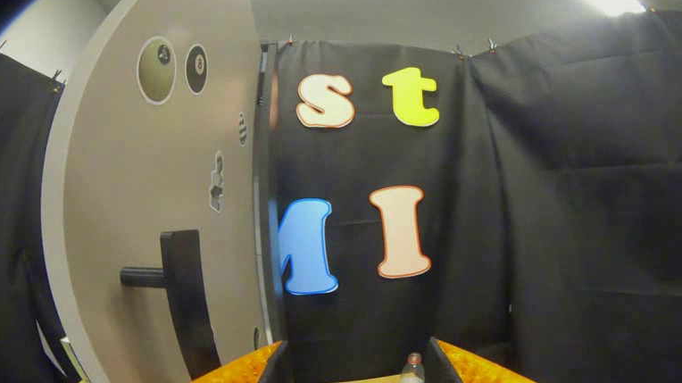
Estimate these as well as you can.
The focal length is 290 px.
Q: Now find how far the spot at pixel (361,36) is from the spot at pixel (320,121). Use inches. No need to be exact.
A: 20in
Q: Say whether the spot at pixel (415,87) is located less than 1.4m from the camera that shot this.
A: yes
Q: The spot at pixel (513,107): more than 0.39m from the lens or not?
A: yes
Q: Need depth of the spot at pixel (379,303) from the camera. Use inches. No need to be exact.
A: 32in
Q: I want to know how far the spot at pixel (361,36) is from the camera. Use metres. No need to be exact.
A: 1.04m
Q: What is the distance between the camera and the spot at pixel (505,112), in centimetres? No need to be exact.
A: 83cm
